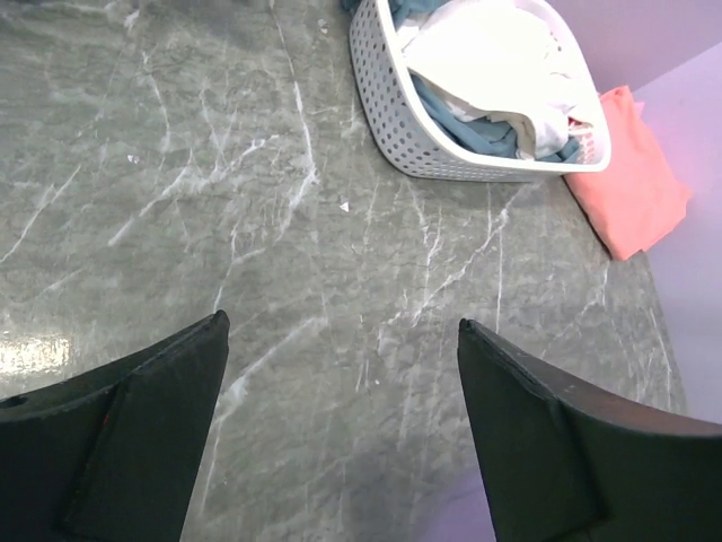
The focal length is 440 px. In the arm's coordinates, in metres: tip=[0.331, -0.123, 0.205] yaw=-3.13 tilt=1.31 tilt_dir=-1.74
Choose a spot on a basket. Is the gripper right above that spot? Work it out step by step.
Basket: pixel (410, 138)
Going straight down, the gripper lands at: (195, 383)
Offset right in the image ≈ 0.142 m
Offset up in the image ≈ 0.222 m
Image right, in the arm's axes = (cos(yaw), sin(yaw)) = (cos(-3.13), sin(-3.13)) = (-1.000, -0.012)
Image up, in the arm's axes = (-sin(yaw), cos(yaw)) = (0.012, -1.000)
Move = offset right * image right + offset up * image up = 0.142 * (-1.000, -0.012) + 0.222 * (0.012, -1.000) = (-0.139, -0.224) m
Goal = tip + move = (0.331, -0.123) + (-0.139, -0.224) = (0.192, -0.347) m
Distance to move = sqrt((-0.139)^2 + (-0.224)^2) = 0.264 m
Lined up (within 0.02 m)? 0.264 >= 0.02, so no
